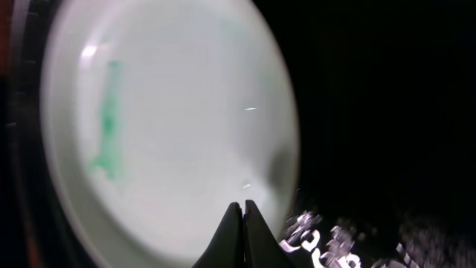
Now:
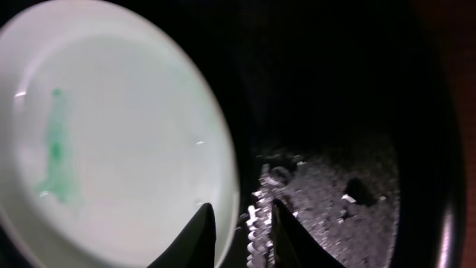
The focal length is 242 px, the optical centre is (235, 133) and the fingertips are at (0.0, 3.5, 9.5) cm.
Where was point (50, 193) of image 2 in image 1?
[100, 169]
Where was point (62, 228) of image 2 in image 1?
[109, 206]
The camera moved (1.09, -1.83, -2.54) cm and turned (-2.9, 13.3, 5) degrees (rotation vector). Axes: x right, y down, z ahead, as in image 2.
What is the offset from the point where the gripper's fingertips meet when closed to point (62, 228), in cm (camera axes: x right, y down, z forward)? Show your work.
Match in image 1: (109, 206)
Lens distortion: small, but the point shifts too little to triangulate reliably
Depth ≈ 16.5 cm
Right of the camera ≈ -12.0 cm
Down from the camera ≈ 6.6 cm
Offset = (right, down, depth) − fingertips = (-12.0, 6.6, 16.5) − (0.0, 3.5, 9.5) = (-12.0, 3.1, 7.0) cm
Would closing now pinch that exact spot? no
